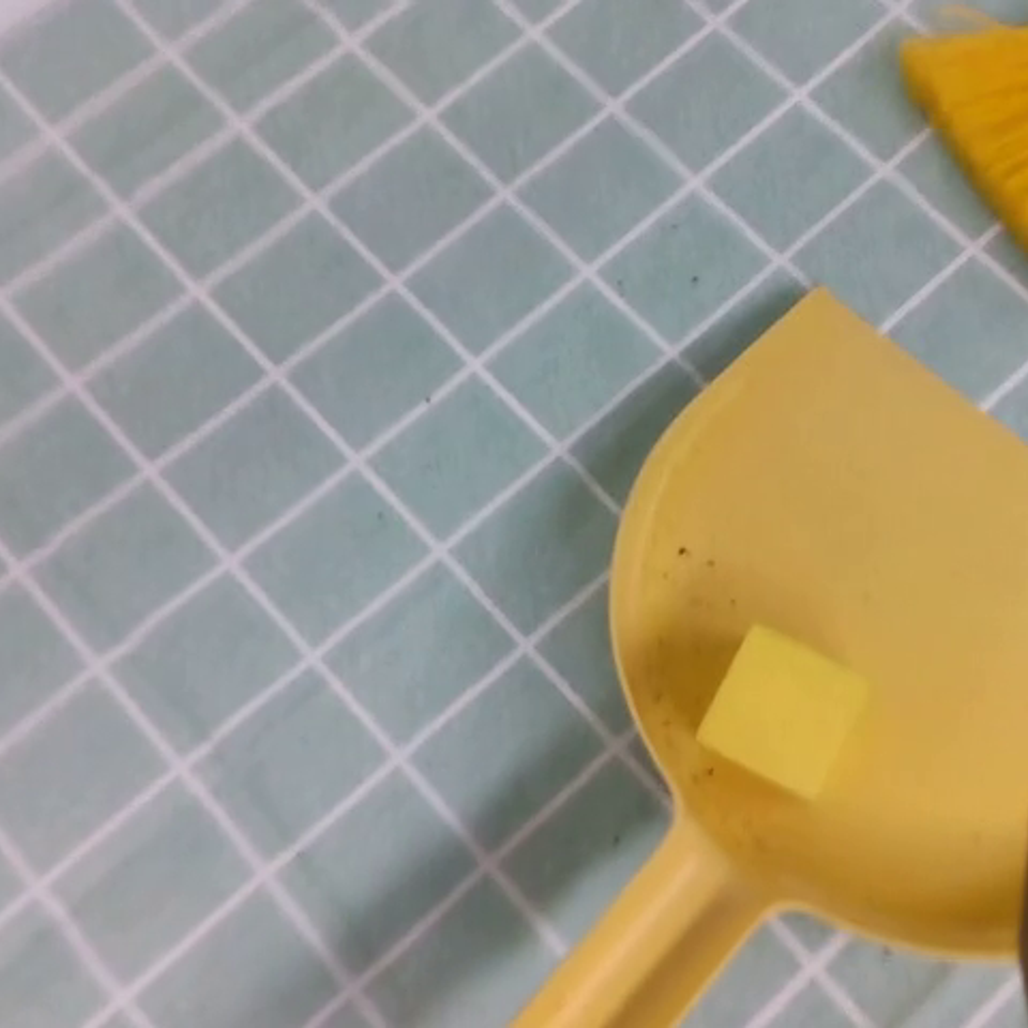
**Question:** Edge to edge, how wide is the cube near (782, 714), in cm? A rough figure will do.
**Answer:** 4 centimeters.

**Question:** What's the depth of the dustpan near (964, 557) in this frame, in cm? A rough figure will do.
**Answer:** 39 centimeters.

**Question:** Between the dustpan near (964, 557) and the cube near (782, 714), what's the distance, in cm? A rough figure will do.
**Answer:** 8 centimeters.

